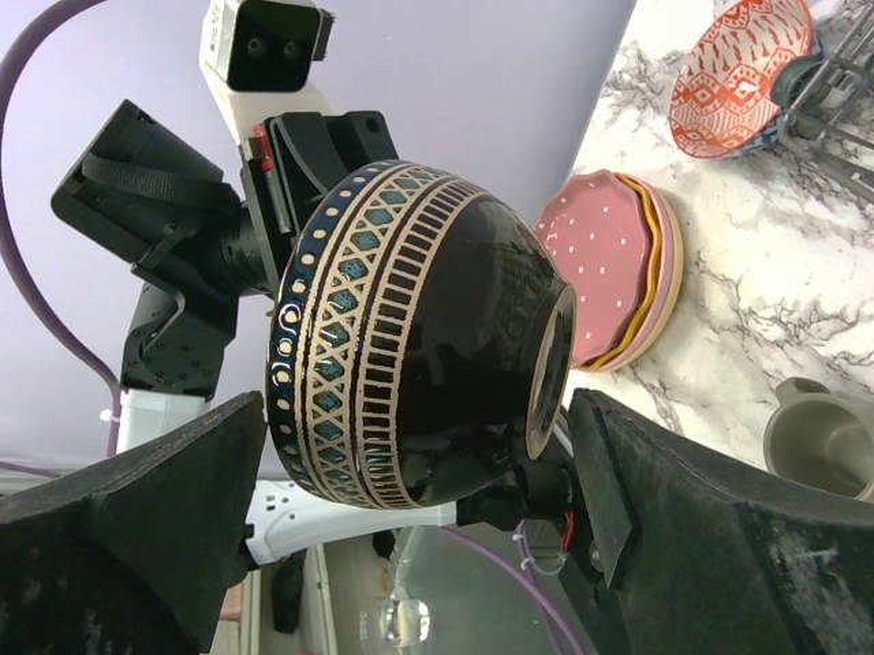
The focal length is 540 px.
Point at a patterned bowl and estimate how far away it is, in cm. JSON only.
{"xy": [424, 328], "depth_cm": 12.6}
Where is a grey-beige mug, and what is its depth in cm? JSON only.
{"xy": [821, 433], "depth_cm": 33.6}
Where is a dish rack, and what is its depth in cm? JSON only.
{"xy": [824, 94], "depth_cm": 30.8}
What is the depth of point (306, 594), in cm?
245.4
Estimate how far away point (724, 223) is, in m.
0.45
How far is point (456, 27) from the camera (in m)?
0.61
